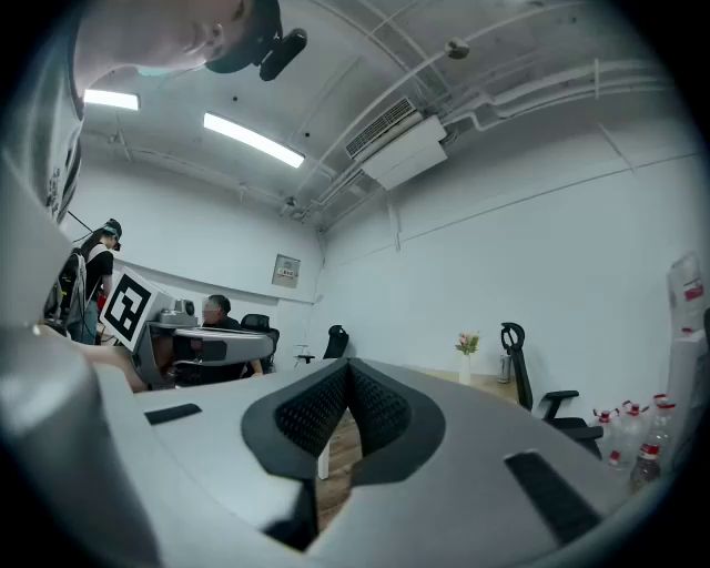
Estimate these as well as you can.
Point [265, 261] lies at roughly 2.66 metres from the camera.
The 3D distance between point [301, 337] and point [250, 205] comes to 2.54 metres.
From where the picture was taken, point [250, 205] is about 2.57 metres away.
